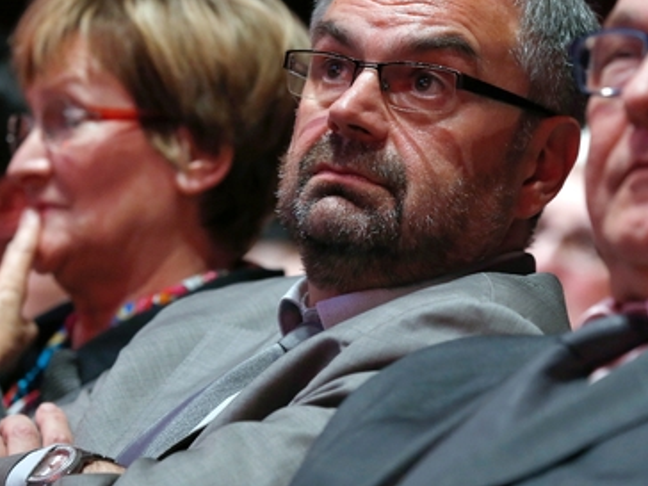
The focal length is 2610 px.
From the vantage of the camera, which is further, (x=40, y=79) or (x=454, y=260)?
(x=40, y=79)

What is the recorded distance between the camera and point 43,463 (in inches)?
128

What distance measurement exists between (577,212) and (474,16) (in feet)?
7.16

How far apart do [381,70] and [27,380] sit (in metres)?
1.45

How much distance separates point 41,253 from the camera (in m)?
4.95

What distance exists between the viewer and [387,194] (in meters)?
3.51

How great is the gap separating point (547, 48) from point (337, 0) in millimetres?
334

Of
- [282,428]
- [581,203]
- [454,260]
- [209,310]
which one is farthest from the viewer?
[581,203]

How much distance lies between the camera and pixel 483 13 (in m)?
3.65

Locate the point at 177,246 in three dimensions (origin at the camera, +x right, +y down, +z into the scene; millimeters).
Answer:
(-279, 7, 4971)

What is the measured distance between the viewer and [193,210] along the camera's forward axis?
5018mm

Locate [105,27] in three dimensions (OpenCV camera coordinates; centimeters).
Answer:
(-42, -41, 498)

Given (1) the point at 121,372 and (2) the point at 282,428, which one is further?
(1) the point at 121,372

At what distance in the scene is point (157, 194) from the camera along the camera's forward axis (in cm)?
494

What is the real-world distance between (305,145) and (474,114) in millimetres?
282

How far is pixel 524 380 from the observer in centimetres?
259

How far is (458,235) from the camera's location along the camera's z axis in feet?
11.6

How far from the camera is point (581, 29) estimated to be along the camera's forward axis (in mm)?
3885

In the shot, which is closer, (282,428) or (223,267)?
(282,428)

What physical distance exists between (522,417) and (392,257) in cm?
99

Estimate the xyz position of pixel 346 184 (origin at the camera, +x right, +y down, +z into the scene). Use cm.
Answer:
(3, -8, 354)

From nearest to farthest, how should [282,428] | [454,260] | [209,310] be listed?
[282,428] → [454,260] → [209,310]

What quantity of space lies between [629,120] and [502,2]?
0.96 meters
